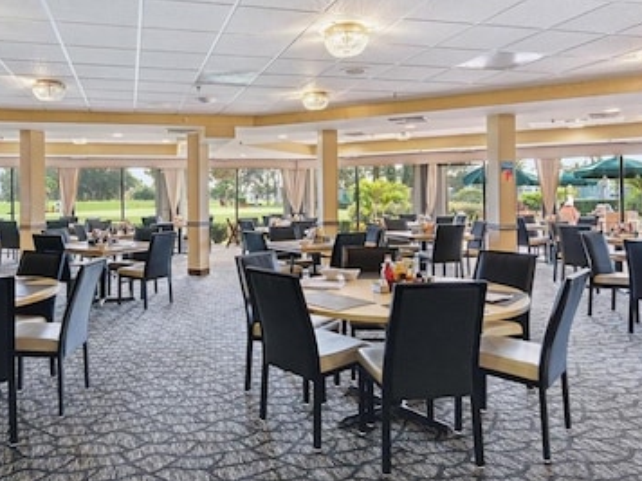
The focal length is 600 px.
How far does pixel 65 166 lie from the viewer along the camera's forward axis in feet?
47.0

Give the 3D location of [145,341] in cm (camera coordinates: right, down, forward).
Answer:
(-164, 93, 546)

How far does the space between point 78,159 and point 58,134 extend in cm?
328

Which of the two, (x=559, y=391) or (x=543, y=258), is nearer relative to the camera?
(x=559, y=391)

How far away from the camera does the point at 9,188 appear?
47.9ft

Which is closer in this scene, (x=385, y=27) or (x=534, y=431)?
(x=534, y=431)

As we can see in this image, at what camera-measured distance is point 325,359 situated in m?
3.35

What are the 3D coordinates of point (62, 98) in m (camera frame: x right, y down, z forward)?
(-3.40, -1.87, 7.41)

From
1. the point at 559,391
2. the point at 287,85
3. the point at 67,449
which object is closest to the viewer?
the point at 67,449

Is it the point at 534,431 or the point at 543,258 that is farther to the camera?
the point at 543,258

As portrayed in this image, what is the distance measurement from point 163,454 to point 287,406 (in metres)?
0.95

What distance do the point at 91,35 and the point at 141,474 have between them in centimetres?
347

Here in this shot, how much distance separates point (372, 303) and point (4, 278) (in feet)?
6.59

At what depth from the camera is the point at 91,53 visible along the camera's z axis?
524 cm

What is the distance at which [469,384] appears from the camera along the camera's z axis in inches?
121

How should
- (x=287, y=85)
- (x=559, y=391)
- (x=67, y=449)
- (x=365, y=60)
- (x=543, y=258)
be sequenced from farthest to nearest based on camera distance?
(x=543, y=258) → (x=287, y=85) → (x=365, y=60) → (x=559, y=391) → (x=67, y=449)

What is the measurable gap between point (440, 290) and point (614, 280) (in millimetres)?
4416

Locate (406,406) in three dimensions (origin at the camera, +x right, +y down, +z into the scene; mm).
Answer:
(522, 1034, 3912)

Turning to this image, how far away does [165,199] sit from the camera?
51.9ft

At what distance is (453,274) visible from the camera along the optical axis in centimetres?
1042

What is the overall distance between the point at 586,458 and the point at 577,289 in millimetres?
849

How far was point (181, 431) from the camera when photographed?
11.3 ft

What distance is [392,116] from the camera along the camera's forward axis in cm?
890
